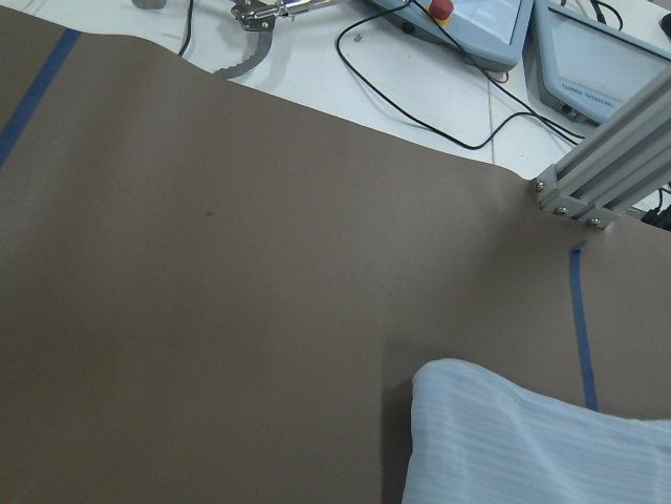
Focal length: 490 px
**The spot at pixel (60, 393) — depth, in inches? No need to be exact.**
It's about 9 in away.

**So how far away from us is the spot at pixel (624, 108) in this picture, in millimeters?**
About 333 mm from the camera.

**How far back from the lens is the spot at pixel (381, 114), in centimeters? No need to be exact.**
The spot at pixel (381, 114) sits about 55 cm away.

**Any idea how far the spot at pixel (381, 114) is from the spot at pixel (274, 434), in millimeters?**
397 mm or so.

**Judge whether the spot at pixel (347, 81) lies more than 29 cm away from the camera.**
yes

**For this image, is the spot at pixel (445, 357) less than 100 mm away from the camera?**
no

